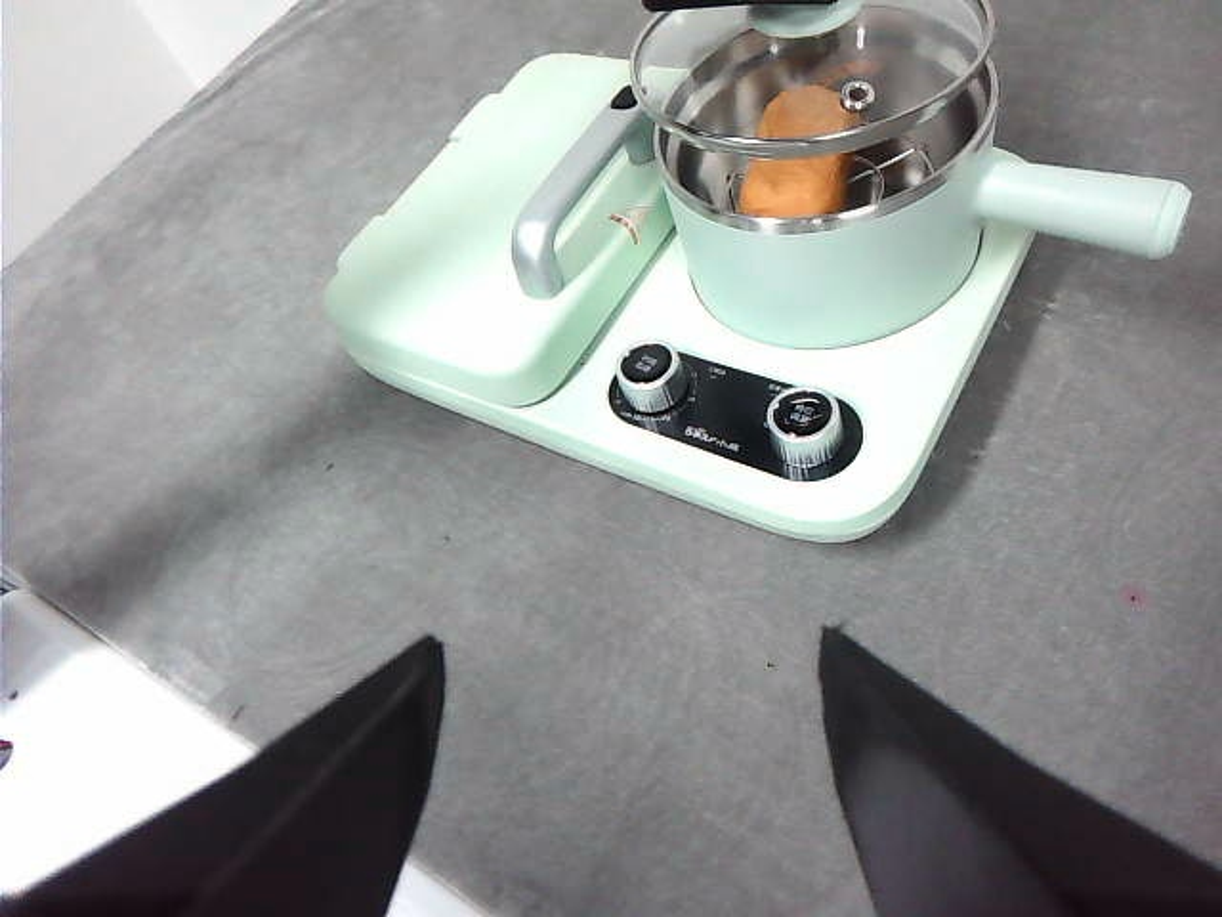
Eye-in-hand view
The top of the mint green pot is 5.2 inches above the table.
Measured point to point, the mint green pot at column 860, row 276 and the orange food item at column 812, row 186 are 1.9 inches apart.
